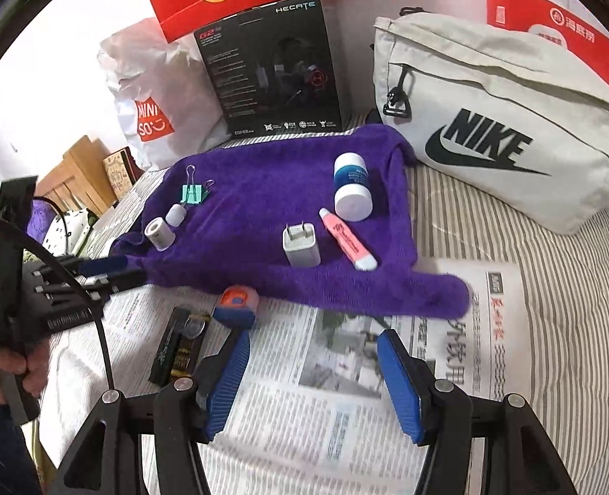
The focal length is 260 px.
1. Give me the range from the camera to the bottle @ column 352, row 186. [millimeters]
234
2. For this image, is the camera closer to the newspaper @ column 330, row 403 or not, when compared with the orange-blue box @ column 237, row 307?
Yes.
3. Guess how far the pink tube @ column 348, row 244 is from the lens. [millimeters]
222
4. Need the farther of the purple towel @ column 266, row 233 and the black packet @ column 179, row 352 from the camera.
purple towel
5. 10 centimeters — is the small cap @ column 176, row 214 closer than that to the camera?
No.
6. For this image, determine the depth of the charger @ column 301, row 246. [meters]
0.211
